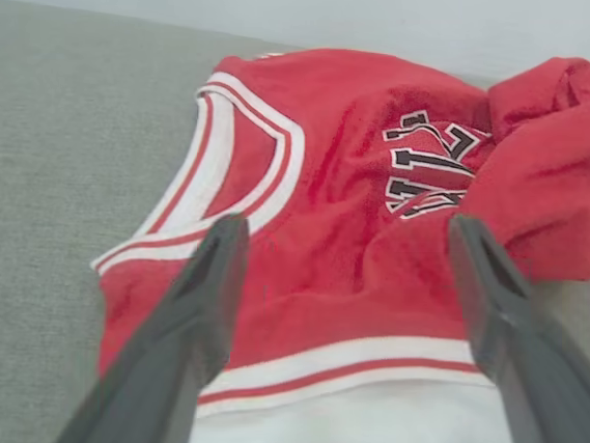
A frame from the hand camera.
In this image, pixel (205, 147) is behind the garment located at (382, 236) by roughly 47 mm.
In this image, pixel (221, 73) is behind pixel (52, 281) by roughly 107 mm.
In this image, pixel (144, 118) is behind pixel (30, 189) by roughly 58 mm.
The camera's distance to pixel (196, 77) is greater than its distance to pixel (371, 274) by 138 mm.
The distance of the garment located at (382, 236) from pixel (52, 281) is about 139 mm.
